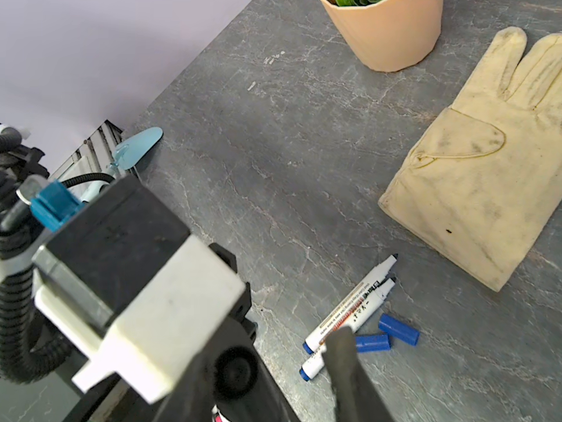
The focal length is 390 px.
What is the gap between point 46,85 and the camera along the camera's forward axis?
25.03 inches

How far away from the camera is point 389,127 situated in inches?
17.95

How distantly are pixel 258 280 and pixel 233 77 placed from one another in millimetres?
320

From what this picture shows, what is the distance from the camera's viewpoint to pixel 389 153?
1.458 feet

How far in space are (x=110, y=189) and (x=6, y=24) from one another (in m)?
0.64

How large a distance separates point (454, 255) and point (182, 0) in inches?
22.97

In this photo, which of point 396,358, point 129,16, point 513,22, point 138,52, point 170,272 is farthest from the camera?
point 138,52

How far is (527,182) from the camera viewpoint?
1.201 ft

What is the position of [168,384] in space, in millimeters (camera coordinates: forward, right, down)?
(96, -26, 36)

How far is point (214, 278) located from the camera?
106 mm

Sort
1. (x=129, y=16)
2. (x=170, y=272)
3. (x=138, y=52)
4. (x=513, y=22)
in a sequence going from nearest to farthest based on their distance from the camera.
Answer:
1. (x=170, y=272)
2. (x=513, y=22)
3. (x=129, y=16)
4. (x=138, y=52)

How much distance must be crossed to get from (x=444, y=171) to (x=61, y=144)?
66.7cm

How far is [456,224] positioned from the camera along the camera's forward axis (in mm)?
382

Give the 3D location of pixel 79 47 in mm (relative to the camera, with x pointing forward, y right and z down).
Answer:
(622, -341, -259)

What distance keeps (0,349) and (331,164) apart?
0.39m

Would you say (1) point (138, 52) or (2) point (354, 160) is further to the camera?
(1) point (138, 52)

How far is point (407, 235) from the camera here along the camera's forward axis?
40.5 cm

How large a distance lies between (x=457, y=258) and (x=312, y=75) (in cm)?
30.1

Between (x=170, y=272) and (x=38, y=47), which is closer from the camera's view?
(x=170, y=272)

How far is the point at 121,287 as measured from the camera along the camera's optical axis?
0.318ft

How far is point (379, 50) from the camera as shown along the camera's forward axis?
0.43 metres

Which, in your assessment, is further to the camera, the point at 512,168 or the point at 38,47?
the point at 38,47

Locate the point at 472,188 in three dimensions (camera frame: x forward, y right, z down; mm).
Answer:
(387, 187, -23)
